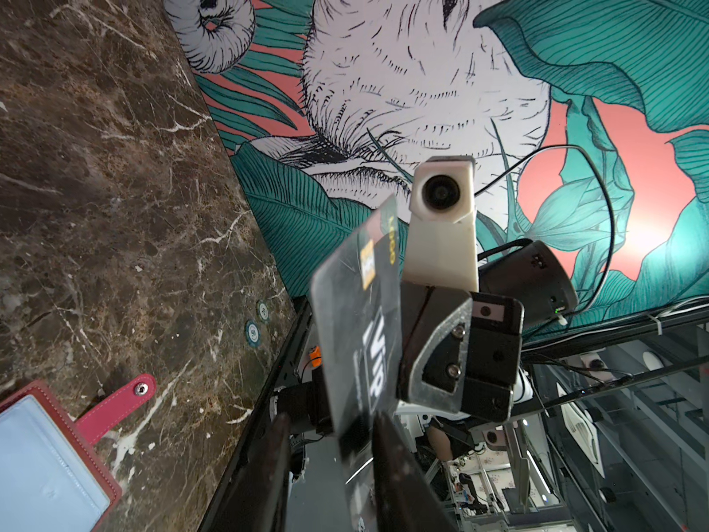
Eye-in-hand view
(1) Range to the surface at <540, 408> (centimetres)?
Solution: 49.5
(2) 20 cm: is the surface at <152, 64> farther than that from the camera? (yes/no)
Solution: yes
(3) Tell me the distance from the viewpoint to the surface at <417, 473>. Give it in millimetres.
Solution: 71
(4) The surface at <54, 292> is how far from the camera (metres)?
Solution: 0.212
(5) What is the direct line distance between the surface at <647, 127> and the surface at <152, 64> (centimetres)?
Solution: 84.2
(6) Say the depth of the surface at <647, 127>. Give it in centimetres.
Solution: 58.0
